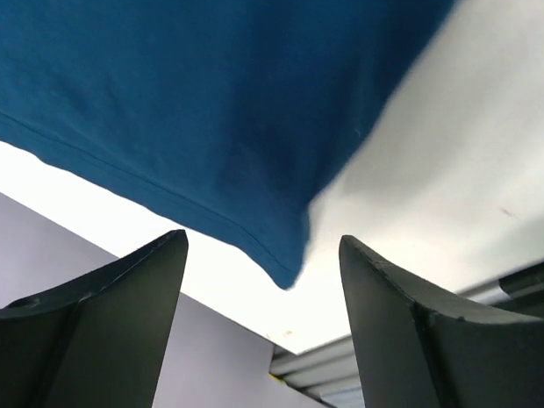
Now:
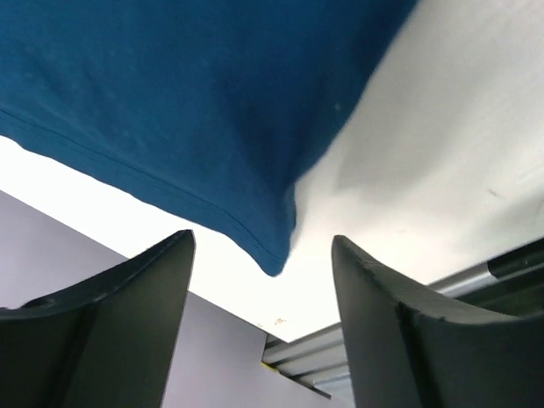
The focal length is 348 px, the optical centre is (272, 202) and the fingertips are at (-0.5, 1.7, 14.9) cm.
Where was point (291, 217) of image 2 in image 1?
[305, 232]
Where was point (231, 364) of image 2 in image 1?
[237, 375]
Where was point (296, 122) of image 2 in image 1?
[315, 143]
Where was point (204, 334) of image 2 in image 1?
[210, 344]
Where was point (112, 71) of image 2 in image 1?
[135, 92]
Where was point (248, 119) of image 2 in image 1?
[268, 140]
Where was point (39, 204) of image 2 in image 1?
[43, 209]
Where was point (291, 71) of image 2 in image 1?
[313, 97]
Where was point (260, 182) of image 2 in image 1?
[276, 199]
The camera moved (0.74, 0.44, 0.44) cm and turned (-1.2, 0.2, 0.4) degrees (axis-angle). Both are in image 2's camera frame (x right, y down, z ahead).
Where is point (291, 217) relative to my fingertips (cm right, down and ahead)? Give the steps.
Match in image 1: (305, 232)
Lens distortion: small
Corrected for the turn = (305, 232) rotated by (1.2, -0.2, -0.4) degrees = (304, 224)
Disparity in x = 304 - 291 = 13 px
Pixels from centre = 304 - 272 = 32 px
Depth = (focal length × move right - pixels from centre × move ahead) / disparity = (348 × 0.74 - 32 × 0.44) / 13 = (257.52 - 14.08) / 13 = 243.44 / 13 = 18.7 cm
Right of the camera = (x - centre x) × depth / focal length = (291 - 272) × 18.7 / 348 = 1.0 cm
Down from the camera = (y - centre y) × depth / focal length = (217 - 202) × 18.7 / 348 = 0.8 cm
Offset = (right, down, depth) - fingertips = (1.0, 0.8, 18.7) - (-0.5, 1.7, 14.9) = (1.5, -0.9, 3.8) cm
Between the fingers? no
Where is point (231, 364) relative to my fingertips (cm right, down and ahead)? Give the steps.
Match in image 1: (237, 375)
Lens distortion: small
Corrected for the turn = (237, 375) rotated by (1.2, -0.2, -0.4) degrees = (237, 366)
Disparity in x = 237 - 231 = 6 px, too small to triangulate
Depth ≈ 33.8 cm
Right of the camera ≈ -4.0 cm
Down from the camera ≈ 15.9 cm
Offset = (right, down, depth) - fingertips = (-4.0, 15.9, 33.8) - (-0.5, 1.7, 14.9) = (-3.5, 14.2, 18.9) cm
Between the fingers? no
